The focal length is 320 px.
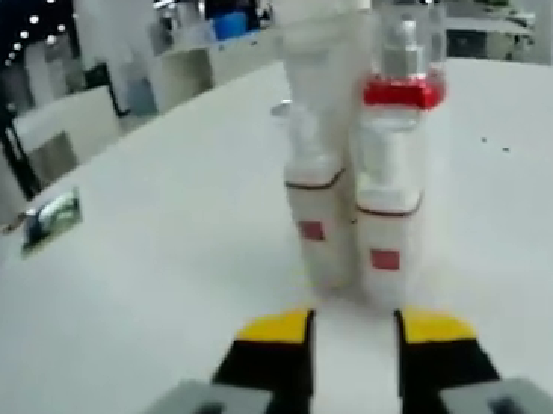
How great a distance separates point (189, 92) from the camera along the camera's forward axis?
3606 millimetres

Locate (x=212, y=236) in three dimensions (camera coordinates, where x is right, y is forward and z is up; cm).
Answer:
(-5.8, 28.1, -2.7)

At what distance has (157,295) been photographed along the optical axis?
23.3cm

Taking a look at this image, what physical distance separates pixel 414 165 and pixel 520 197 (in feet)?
0.57

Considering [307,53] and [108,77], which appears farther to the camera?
[108,77]

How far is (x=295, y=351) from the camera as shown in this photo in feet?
0.25

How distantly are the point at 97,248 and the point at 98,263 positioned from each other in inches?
1.19

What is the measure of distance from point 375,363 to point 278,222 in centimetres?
15.1

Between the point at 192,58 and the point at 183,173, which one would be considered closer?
the point at 183,173

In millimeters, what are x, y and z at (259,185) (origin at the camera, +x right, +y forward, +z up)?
(-19, 337, 23)

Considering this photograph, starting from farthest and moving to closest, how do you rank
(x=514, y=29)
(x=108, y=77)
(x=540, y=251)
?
(x=108, y=77) > (x=514, y=29) > (x=540, y=251)

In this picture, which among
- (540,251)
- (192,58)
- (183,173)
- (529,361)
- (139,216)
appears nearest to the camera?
(529,361)

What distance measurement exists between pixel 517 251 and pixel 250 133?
1.289 ft

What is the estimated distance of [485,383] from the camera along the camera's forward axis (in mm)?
58

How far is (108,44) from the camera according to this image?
3557 mm

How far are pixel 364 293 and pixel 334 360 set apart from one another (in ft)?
0.17

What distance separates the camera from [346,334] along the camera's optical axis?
0.17 m

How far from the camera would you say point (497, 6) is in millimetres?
3060

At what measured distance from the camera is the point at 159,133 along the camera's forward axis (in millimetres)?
588

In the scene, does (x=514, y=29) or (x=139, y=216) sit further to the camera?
(x=514, y=29)

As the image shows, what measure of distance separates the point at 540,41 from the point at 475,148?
254.1 cm

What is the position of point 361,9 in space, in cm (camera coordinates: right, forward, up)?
(3.8, 13.2, 9.8)

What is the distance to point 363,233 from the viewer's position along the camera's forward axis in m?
0.14
